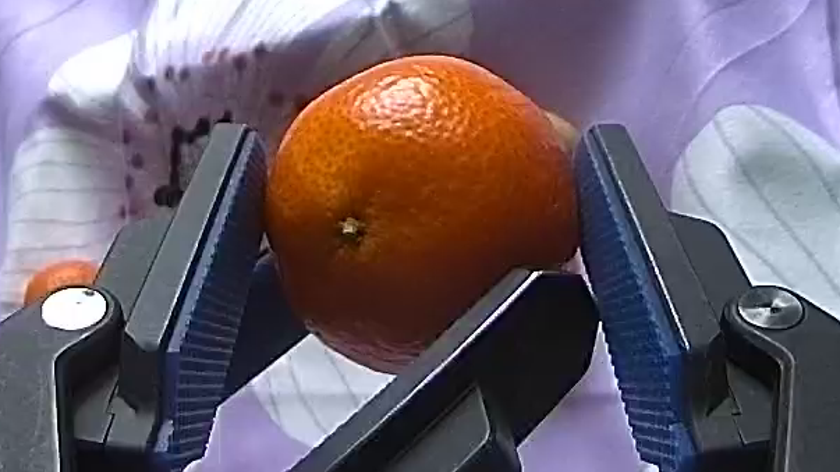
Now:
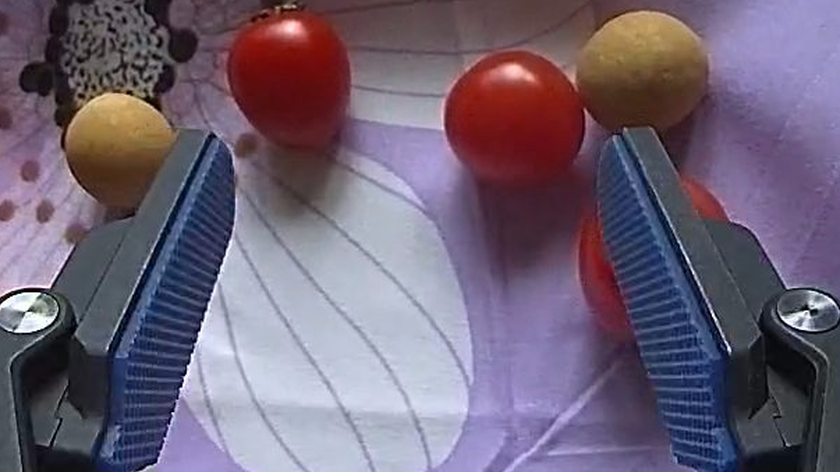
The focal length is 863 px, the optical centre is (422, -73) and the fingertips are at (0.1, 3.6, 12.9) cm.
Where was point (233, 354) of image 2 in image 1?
[295, 388]
